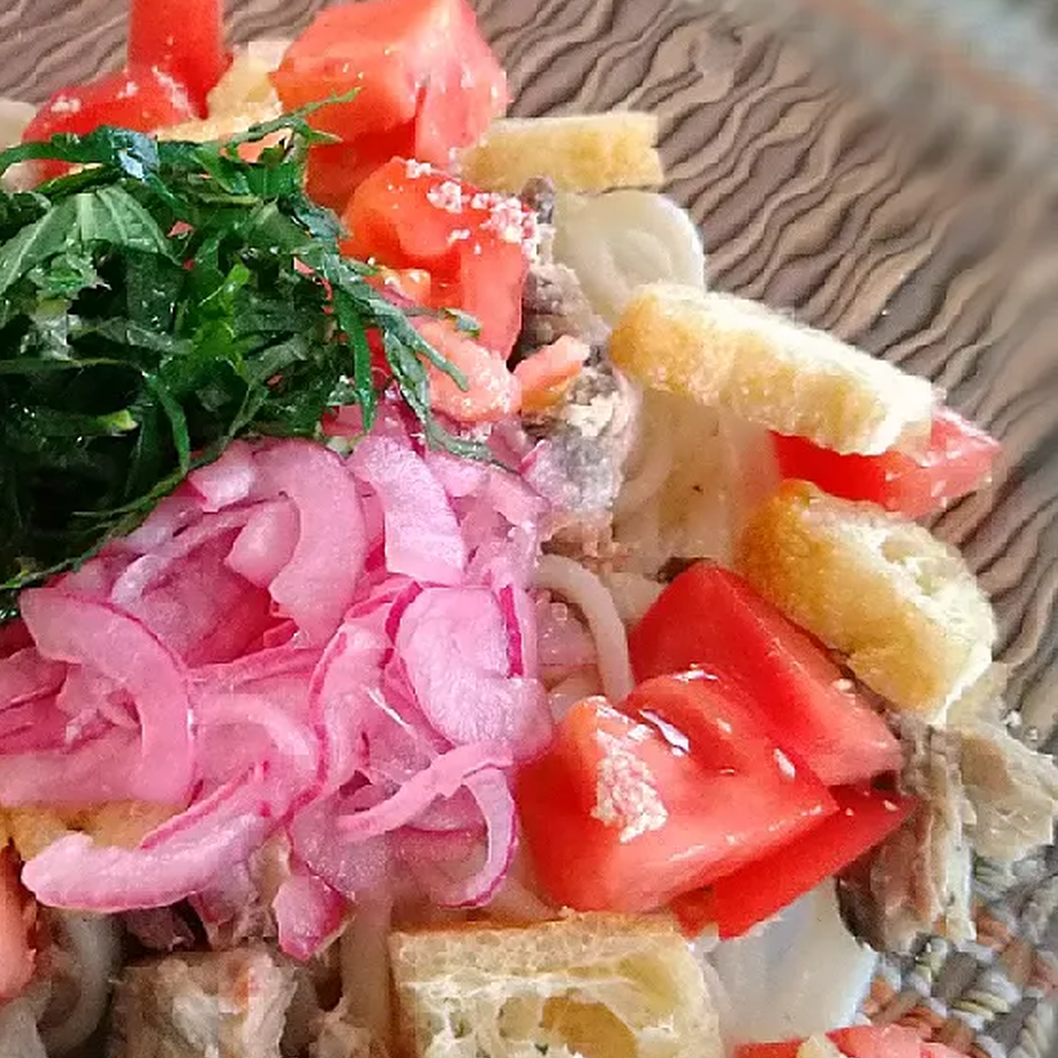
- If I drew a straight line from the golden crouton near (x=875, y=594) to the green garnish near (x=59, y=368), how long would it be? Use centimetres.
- Approx. 7.6 cm
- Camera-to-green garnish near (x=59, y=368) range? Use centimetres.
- Approx. 26.7 cm
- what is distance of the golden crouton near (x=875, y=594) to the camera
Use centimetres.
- Approx. 28.3 cm
